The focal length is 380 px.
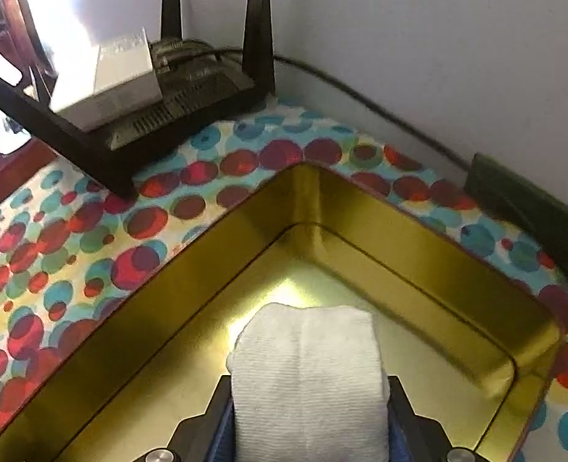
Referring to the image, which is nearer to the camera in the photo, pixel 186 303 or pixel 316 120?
pixel 186 303

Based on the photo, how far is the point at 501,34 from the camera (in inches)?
6.80

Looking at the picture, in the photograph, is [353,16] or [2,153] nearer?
[353,16]

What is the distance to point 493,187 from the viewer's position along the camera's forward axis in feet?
0.753

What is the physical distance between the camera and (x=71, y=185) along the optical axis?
28.1cm

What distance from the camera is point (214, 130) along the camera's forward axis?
29.0 centimetres

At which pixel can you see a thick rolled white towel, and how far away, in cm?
[310, 395], 9.7 cm

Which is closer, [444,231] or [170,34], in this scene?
[444,231]

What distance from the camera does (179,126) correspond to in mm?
277

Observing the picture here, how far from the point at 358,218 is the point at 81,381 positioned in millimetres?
155

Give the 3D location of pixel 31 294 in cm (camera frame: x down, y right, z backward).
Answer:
(3.6, -17.5, -21.7)

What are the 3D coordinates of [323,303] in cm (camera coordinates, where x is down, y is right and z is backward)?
(3.7, 2.0, -19.4)

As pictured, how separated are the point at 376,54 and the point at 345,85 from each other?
4.3 centimetres

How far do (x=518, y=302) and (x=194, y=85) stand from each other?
274 millimetres

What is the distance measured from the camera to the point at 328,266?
0.208 meters

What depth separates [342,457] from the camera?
3.55 inches

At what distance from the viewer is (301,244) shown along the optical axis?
0.712ft

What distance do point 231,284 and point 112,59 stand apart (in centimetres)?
23.2
